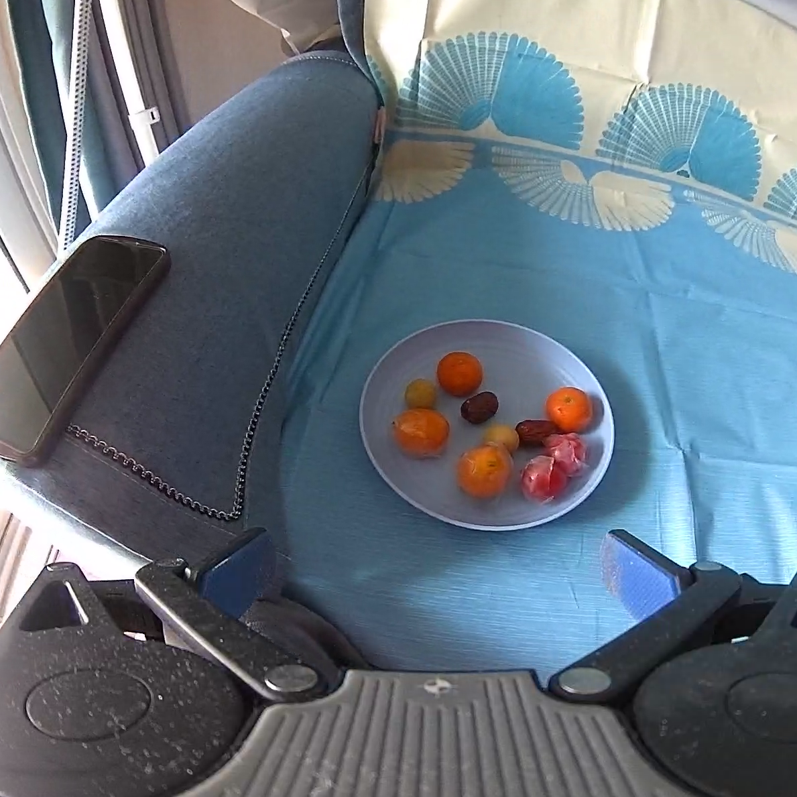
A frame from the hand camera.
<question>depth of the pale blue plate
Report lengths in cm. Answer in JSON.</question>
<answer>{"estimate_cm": 42.7}</answer>
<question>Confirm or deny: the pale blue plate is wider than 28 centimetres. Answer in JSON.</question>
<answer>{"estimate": false}</answer>
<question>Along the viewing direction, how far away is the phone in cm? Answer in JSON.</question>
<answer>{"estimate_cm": 19.6}</answer>
